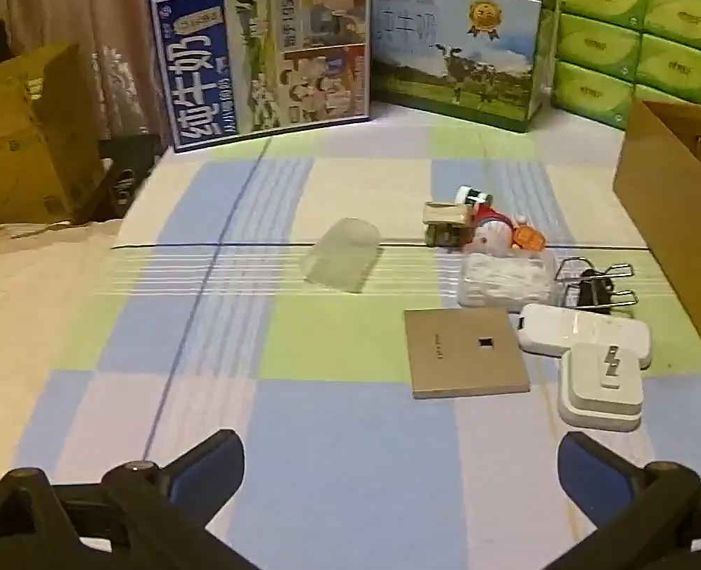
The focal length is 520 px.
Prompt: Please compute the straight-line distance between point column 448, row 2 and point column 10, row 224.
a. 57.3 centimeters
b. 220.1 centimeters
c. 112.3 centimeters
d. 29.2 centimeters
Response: c

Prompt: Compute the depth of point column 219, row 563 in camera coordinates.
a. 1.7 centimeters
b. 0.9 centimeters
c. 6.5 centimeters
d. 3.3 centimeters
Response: c

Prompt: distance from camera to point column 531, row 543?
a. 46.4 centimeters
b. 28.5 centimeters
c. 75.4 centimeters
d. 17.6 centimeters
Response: b

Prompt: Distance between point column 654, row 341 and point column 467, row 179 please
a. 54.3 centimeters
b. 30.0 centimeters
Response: b

